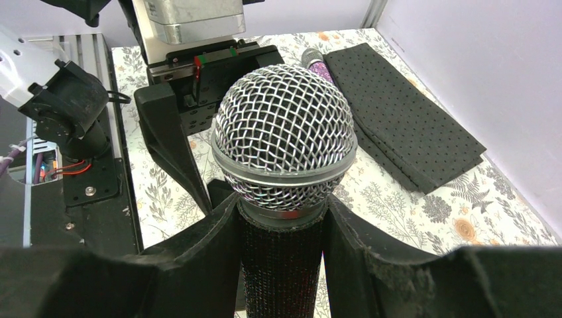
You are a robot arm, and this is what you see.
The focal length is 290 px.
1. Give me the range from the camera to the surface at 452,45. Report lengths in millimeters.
667 millimeters
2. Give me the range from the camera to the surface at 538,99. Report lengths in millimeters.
543 millimeters
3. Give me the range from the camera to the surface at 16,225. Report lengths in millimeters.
383 millimeters
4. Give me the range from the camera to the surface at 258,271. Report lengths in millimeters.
123 millimeters
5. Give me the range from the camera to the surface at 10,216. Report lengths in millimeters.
388 millimeters
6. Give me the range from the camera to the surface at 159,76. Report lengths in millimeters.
180 millimeters
